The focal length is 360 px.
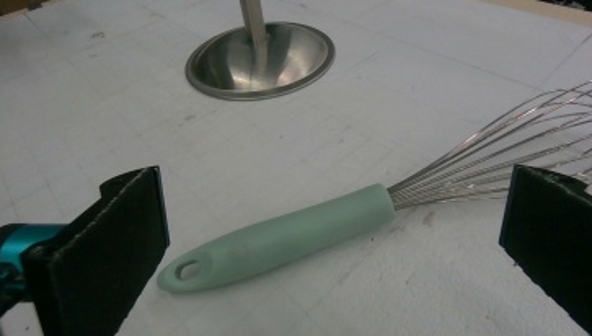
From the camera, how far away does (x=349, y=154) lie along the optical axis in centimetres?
24.3

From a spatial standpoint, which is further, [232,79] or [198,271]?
[232,79]

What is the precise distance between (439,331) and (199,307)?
113mm

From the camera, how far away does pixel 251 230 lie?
18.0cm

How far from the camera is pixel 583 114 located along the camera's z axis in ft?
0.82

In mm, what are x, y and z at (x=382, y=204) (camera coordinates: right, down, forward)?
(45, 19, 186)

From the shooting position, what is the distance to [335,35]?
36.6 cm

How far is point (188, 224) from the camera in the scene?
21.2cm

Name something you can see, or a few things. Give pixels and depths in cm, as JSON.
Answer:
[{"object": "handle", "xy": [276, 238], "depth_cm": 17.8}]

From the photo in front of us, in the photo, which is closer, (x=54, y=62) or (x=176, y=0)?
(x=54, y=62)

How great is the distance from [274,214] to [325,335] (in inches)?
2.95

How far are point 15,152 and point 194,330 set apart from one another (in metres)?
0.23

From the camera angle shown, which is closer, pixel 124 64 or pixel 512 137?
pixel 512 137

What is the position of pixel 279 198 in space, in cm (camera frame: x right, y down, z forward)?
(-1.0, 1.9, 22.1)

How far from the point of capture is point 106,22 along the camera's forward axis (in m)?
0.46

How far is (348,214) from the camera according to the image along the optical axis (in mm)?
185

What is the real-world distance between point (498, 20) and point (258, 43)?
241 millimetres

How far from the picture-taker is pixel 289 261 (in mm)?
183
